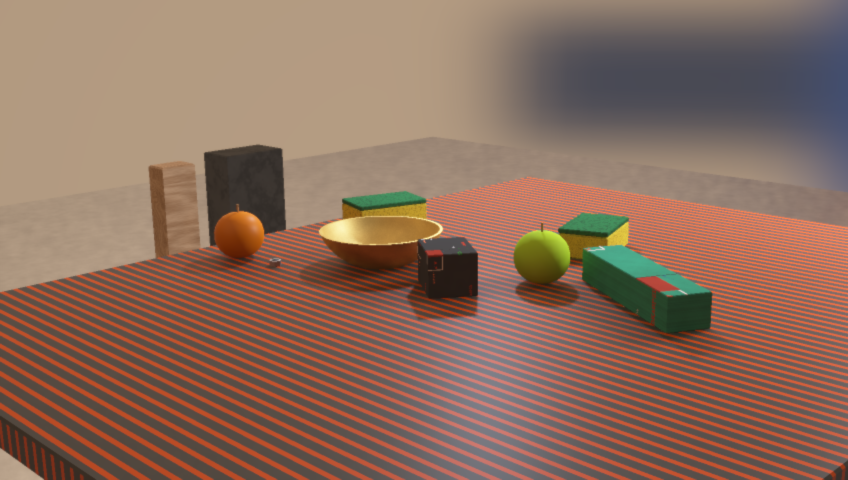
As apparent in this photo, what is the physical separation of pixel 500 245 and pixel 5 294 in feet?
1.903

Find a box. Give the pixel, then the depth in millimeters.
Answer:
(647, 289), 1001 millimeters

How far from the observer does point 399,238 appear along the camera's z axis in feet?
4.197

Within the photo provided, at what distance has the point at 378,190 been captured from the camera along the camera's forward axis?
5713 millimetres

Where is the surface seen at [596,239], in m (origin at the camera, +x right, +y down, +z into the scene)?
(0.202, -0.001, 1.216)

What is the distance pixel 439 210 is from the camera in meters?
1.503

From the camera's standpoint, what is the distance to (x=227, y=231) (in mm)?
1232

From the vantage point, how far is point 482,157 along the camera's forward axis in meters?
6.715

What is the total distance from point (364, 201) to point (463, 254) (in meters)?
0.361

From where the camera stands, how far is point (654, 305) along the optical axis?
0.990 m

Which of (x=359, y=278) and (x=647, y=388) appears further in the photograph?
(x=359, y=278)

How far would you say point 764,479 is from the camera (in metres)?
0.690

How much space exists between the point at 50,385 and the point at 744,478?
557mm

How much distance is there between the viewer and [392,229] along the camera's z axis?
1.287 meters

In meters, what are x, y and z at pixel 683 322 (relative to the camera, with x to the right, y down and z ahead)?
(0.244, 0.077, 0.974)

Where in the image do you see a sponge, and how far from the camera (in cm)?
(594, 232), 121.6 cm

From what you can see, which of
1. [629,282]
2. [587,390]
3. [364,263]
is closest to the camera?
[587,390]

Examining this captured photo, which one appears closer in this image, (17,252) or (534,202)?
(534,202)

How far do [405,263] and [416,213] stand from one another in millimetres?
237
